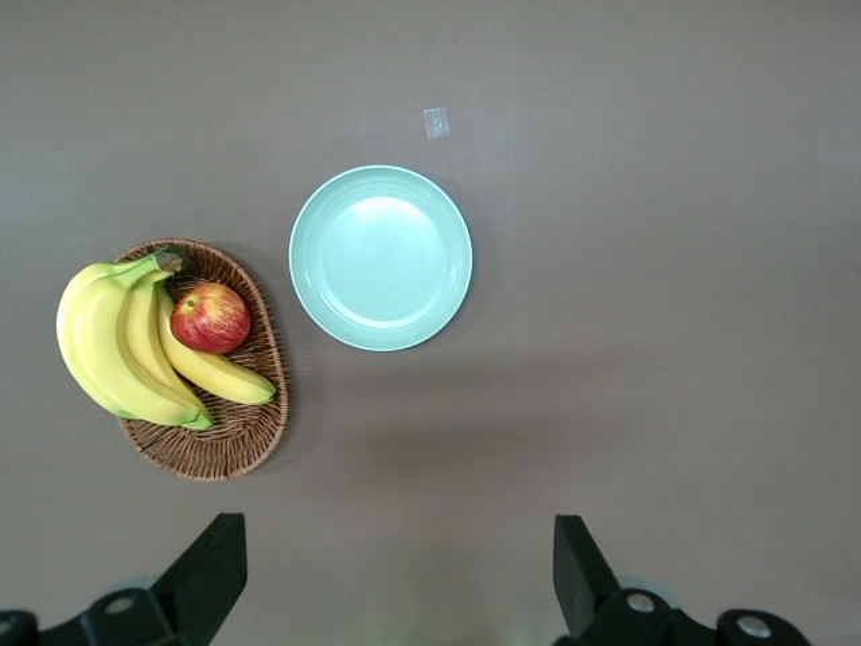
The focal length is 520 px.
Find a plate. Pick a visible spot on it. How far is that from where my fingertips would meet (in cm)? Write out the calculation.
Where the fingertips would meet: pixel (402, 526), depth ≈ 16.4 cm
Plate: pixel (381, 249), depth ≈ 57.7 cm
Forward = object depth − fingertip depth = 57.7 − 16.4 = 41.3 cm
Right of the fingertips ≈ -4.9 cm
Down from the fingertips ≈ -15.0 cm
Total distance = √(forward² + right² + down²) = √(41.3² + (-4.9)² + (-15.0)²) = 44.2 cm
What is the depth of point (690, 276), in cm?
57.0
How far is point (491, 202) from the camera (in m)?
0.57
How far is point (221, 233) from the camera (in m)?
0.59
